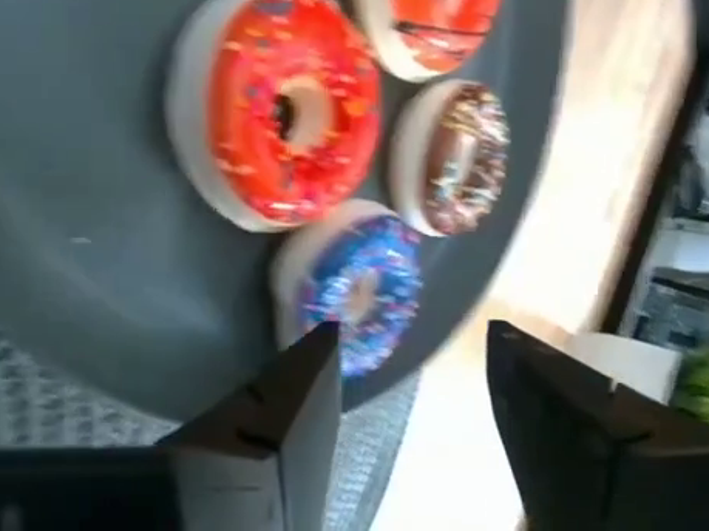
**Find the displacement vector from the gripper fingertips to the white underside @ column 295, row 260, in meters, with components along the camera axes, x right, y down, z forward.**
(-0.028, -0.017, 0.013)

